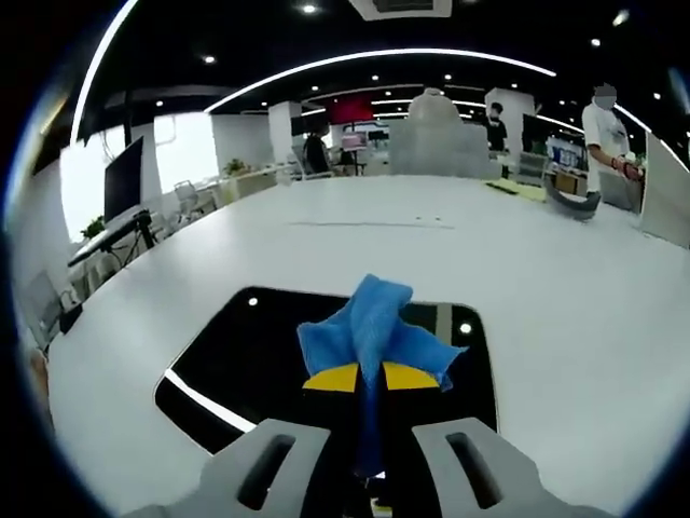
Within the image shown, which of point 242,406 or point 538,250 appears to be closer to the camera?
point 242,406

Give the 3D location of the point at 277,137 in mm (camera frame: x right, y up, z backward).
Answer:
(-2169, 3358, -5020)

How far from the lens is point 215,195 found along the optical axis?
11.623 ft

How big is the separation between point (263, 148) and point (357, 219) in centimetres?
657.1

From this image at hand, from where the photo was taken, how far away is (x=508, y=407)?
9.3cm

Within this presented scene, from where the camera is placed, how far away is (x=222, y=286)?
23.7cm

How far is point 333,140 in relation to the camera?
4.775 m

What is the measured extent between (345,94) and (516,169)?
5077 mm

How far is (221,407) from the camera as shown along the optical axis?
0.103m

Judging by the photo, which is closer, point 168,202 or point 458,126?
point 458,126

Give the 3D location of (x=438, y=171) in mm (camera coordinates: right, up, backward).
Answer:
(336, 406, -881)

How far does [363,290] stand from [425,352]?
0.062 metres

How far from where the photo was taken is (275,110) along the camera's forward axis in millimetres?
4708

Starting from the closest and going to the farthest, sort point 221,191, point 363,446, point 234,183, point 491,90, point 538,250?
point 363,446
point 538,250
point 234,183
point 221,191
point 491,90

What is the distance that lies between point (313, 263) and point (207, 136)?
18.744ft

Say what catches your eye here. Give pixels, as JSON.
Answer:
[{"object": "mirror", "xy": [237, 362]}]

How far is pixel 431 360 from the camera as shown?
11.4 cm

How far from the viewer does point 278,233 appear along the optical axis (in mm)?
375
